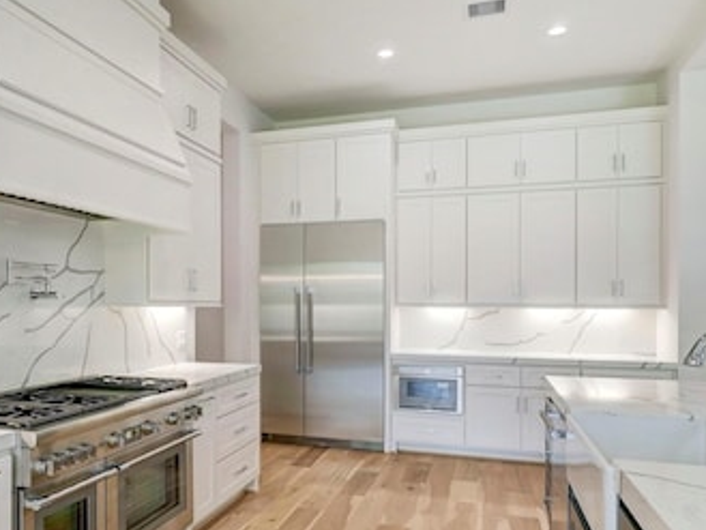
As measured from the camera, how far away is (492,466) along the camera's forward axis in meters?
4.81

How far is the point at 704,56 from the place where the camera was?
4.46m

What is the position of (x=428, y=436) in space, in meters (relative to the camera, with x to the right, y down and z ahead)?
(0.62, 1.49, 5.11)

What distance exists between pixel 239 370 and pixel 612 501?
2519 mm

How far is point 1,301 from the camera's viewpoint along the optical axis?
95.7 inches

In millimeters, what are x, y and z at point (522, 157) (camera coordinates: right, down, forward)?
(1362, -846, 5360)

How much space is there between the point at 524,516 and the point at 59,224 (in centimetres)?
314

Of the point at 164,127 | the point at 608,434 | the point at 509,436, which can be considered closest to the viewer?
the point at 608,434

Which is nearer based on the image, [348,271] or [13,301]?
[13,301]

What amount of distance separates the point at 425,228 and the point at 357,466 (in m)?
2.16

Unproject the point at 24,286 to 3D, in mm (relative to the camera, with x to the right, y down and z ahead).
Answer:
(-1501, 99, 2580)

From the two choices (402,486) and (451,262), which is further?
(451,262)

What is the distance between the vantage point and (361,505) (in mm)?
3735

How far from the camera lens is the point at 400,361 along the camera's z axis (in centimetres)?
518

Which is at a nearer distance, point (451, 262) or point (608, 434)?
point (608, 434)

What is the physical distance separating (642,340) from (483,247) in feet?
5.02

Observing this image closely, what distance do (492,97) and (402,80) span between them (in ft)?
3.11

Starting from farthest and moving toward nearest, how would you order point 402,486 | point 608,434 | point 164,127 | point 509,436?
point 509,436 > point 402,486 > point 164,127 > point 608,434

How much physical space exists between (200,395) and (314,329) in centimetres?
219

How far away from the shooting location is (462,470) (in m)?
4.66

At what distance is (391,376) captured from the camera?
17.0 feet

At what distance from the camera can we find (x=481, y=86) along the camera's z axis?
5.48m

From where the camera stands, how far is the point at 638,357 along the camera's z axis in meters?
5.18
